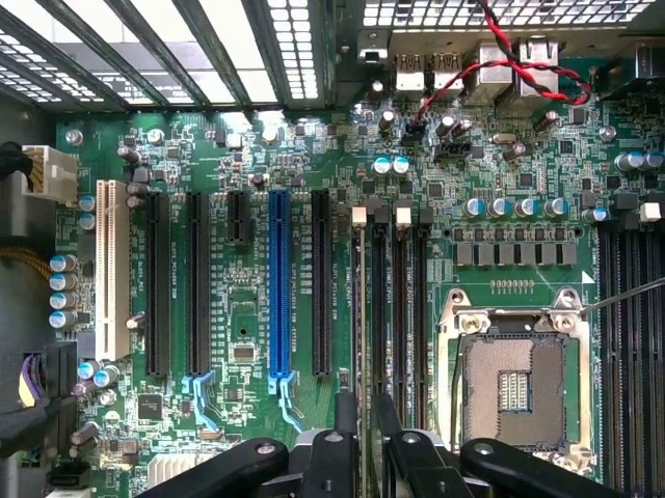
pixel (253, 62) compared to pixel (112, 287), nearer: pixel (253, 62)
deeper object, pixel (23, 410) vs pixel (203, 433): pixel (203, 433)
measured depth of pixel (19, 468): 19 centimetres
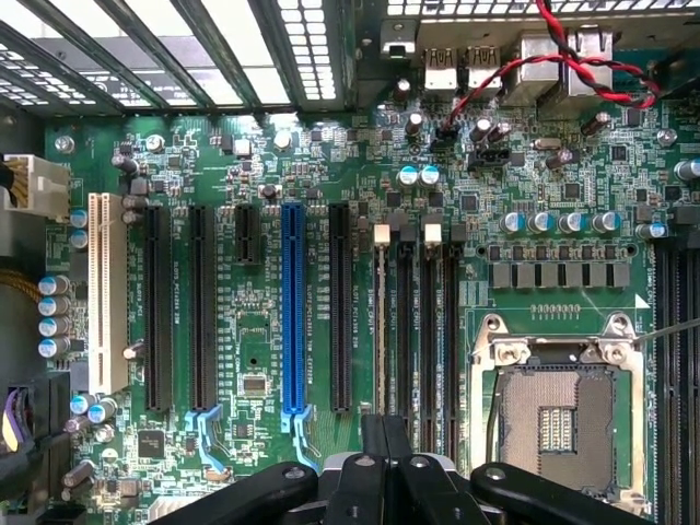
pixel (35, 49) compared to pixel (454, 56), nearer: pixel (35, 49)
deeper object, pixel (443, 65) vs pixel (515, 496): pixel (443, 65)
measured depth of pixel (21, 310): 19 centimetres
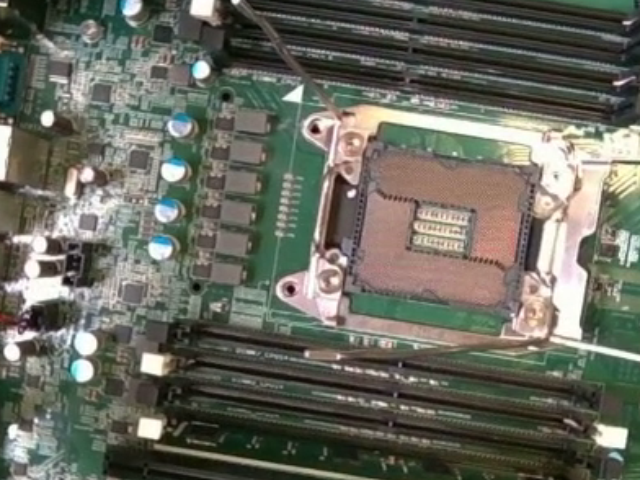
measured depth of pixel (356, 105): 22 centimetres
